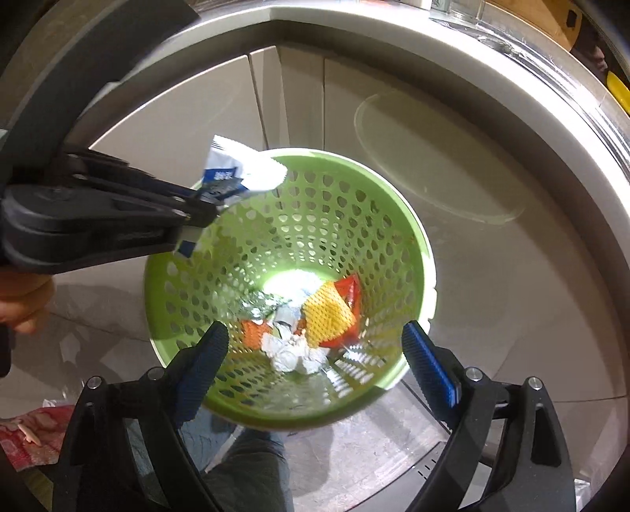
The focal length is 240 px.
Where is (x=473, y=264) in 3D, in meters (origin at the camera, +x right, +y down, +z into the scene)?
(0.147, 0.005, 0.191)

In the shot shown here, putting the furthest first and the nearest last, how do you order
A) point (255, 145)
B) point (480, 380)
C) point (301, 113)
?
1. point (255, 145)
2. point (301, 113)
3. point (480, 380)

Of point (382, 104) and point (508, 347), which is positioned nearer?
point (382, 104)

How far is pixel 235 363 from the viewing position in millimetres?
279

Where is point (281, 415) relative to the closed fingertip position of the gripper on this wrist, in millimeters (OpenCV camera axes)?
(-26, 82, 26)

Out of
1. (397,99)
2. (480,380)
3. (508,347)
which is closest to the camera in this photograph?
(480,380)

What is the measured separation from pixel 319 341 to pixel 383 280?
0.491 feet

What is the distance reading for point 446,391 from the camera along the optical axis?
0.209 ft

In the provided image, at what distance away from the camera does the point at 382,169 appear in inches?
8.98

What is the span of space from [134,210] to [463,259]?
0.810 ft

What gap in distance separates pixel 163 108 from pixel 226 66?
7.9 centimetres

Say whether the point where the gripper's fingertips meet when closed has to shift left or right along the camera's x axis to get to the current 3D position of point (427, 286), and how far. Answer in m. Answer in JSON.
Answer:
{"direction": "right", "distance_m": 0.089}

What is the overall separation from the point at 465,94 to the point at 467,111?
0.012 metres

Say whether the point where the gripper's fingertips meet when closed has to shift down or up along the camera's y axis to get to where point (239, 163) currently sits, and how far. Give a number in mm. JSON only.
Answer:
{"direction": "up", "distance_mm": 101}

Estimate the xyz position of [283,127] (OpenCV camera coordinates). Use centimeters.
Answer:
(-4.4, -18.8, 30.9)

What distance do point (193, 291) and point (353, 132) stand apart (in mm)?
253

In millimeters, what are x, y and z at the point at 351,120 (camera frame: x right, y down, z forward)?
(36, -137, 210)

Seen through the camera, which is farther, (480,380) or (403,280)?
(403,280)

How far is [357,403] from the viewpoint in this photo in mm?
149

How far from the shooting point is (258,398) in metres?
0.197

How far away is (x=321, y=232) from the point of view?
0.353 m

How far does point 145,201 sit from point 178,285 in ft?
0.579

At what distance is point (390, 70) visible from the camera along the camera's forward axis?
13.1 centimetres

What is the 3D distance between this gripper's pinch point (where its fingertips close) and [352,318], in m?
0.233

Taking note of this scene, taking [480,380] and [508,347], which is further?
[508,347]

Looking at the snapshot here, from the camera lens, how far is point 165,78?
0.151m

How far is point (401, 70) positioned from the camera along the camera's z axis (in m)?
0.124
